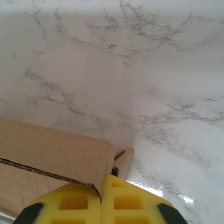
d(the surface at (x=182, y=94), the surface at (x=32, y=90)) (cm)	22.9
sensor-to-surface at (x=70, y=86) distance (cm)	27.9
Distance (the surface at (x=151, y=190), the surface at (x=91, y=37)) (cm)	23.7
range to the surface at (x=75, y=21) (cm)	27.3
